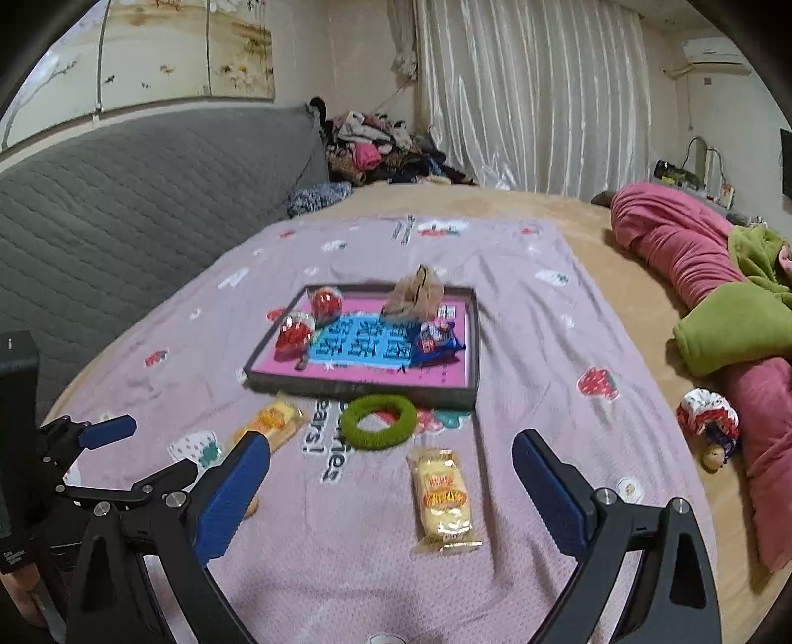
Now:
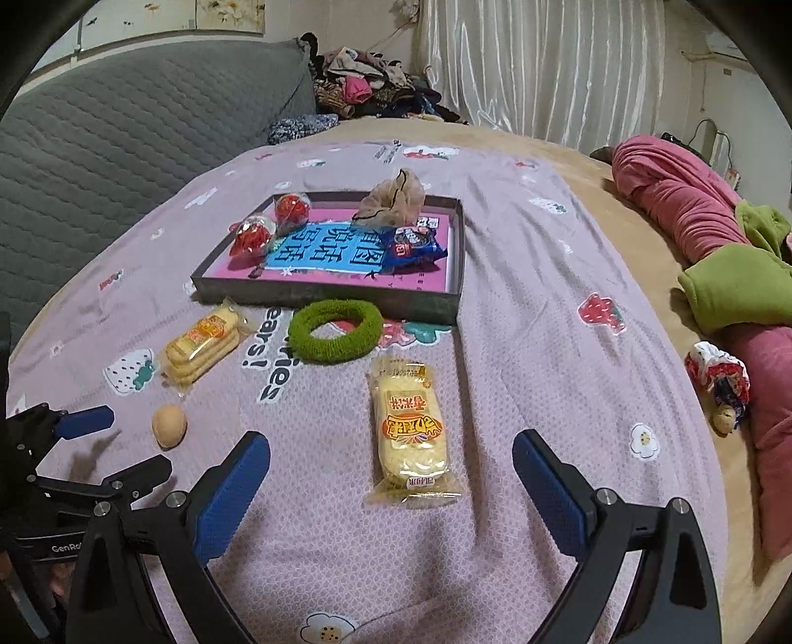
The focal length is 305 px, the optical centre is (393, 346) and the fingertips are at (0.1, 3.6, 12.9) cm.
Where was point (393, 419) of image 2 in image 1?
[431, 493]
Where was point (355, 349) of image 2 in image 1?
[397, 438]
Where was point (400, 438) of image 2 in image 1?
[436, 507]
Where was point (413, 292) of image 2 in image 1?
[439, 387]
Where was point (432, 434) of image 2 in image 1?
[460, 502]
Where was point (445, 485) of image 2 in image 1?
[470, 537]
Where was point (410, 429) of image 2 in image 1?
[443, 500]
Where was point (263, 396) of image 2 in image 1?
[325, 477]
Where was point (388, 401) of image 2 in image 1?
[426, 481]
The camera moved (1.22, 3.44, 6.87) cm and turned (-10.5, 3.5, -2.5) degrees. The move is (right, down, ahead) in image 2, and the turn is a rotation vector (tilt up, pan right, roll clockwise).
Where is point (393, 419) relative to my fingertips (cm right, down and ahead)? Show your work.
Same point in image 1: (431, 493)
Lens distortion: too large to triangulate
Estimated depth ≈ 18.0 cm
Right of the camera = (x - centre x) * depth / focal length = (393 - 393) * 18.0 / 305 = 0.0 cm
Down from the camera = (y - centre y) * depth / focal length = (419 - 346) * 18.0 / 305 = 4.3 cm
From the fingertips = (right, down, depth) - fingertips = (0.0, 4.3, 18.0) - (0.1, 3.6, 12.9) = (-0.1, 0.7, 5.1) cm
If I closed now, would that point be between the fingertips? no
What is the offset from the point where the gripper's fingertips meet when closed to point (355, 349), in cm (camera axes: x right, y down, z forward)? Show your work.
Same point in image 1: (397, 438)
Lens distortion: too large to triangulate
Estimated depth ≈ 23.8 cm
Right of the camera = (x - centre x) * depth / focal length = (355 - 393) * 23.8 / 305 = -3.0 cm
Down from the camera = (y - centre y) * depth / focal length = (349 - 346) * 23.8 / 305 = 0.2 cm
From the fingertips = (right, down, depth) - fingertips = (-3.0, 0.2, 23.8) - (0.1, 3.6, 12.9) = (-3.1, -3.4, 10.9) cm
If I closed now, would that point be between the fingertips? no
